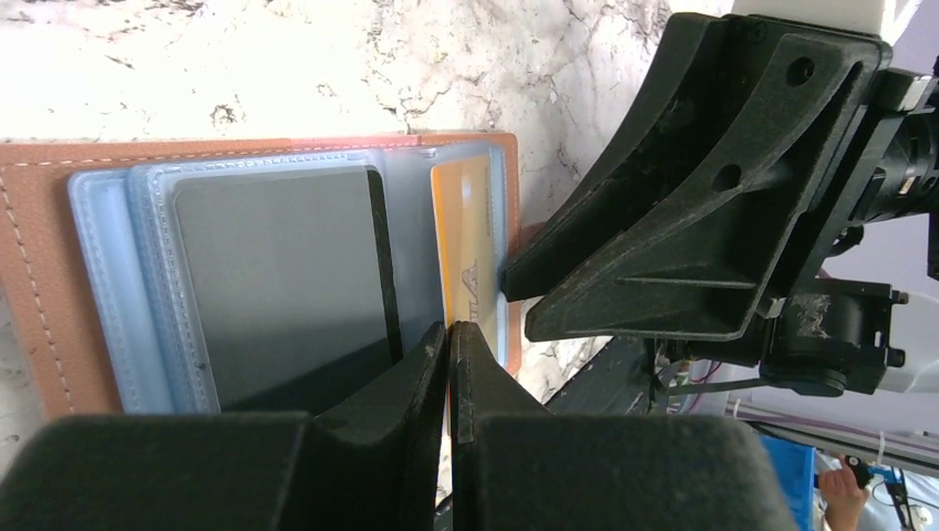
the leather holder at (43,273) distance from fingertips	3.8 inches.
